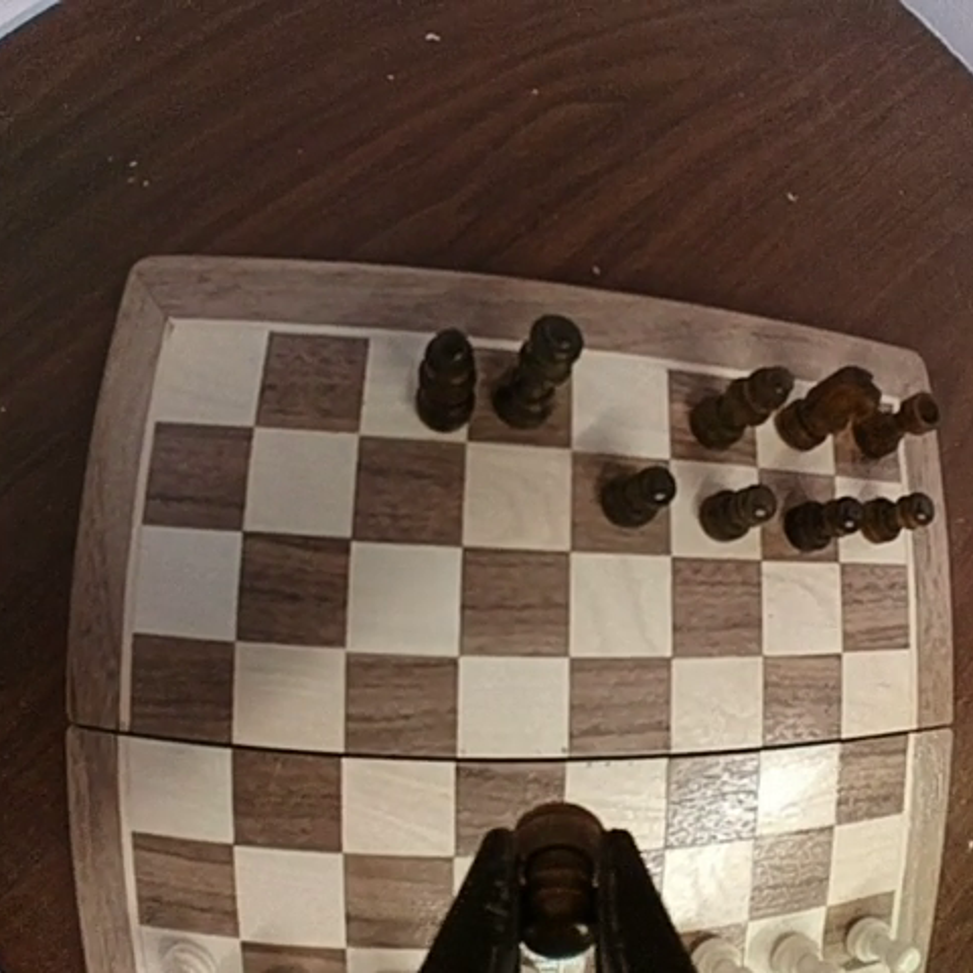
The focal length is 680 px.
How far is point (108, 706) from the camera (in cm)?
15.5
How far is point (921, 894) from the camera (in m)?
0.20
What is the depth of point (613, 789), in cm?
18.2
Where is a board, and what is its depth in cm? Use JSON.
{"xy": [319, 578], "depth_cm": 17.6}
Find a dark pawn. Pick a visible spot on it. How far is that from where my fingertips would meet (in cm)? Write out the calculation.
Where the fingertips would meet: pixel (558, 859), depth ≈ 9.3 cm
Dark pawn: pixel (444, 394), depth ≈ 16.9 cm
Ahead = object depth − fingertip depth = 16.9 − 9.3 = 7.6 cm
Right of the fingertips ≈ -2.8 cm
Down from the fingertips ≈ -8.1 cm
Straight-line distance = √(ahead² + right² + down²) = √(7.6² + (-2.8)² + (-8.1)²) = 11.5 cm
